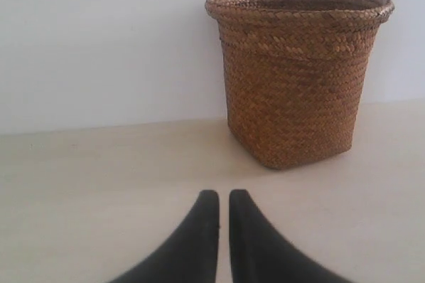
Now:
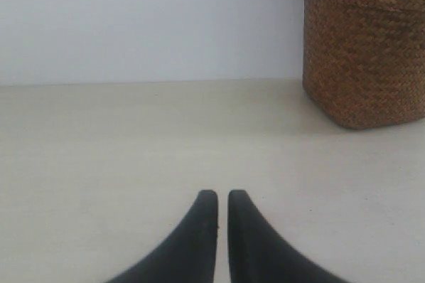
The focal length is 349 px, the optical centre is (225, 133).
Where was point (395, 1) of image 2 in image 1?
[302, 51]
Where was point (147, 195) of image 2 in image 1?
[59, 268]
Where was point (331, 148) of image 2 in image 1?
[258, 191]
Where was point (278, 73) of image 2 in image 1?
[204, 114]
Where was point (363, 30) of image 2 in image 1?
[277, 78]
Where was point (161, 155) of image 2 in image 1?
[78, 216]
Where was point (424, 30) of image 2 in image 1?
[331, 76]
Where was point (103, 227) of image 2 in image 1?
out of view
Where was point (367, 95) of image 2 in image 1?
[287, 137]
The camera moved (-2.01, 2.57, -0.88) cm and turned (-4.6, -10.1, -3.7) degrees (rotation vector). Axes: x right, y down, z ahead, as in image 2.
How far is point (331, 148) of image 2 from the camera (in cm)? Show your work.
Match in image 1: (258, 191)
Lens distortion: small
Without the rotation = (258, 191) rotated by (4.6, 10.1, 3.7) degrees = (318, 168)
Parallax in y = 168 - 148 = 20 px
Pixels from centre = 168 - 133 = 35 px
Depth = (focal length × move down - pixels from centre × move ahead) / parallax = (349 × 2.57 - 35 × (-0.88)) / 20 = (896.93 - (-30.8)) / 20 = 927.73 / 20 = 46.4 cm
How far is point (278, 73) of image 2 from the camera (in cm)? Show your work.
Match in image 1: (204, 114)
Lens distortion: small
Without the rotation = (204, 114) rotated by (4.6, 10.1, 3.7) degrees = (268, 86)
Parallax in y = 86 - 73 = 13 px
Pixels from centre = 86 - 133 = -47 px
Depth = (focal length × move down - pixels from centre × move ahead) / parallax = (349 × 2.57 - (-47) × (-0.88)) / 13 = (896.93 - 41.36) / 13 = 855.57 / 13 = 65.8 cm
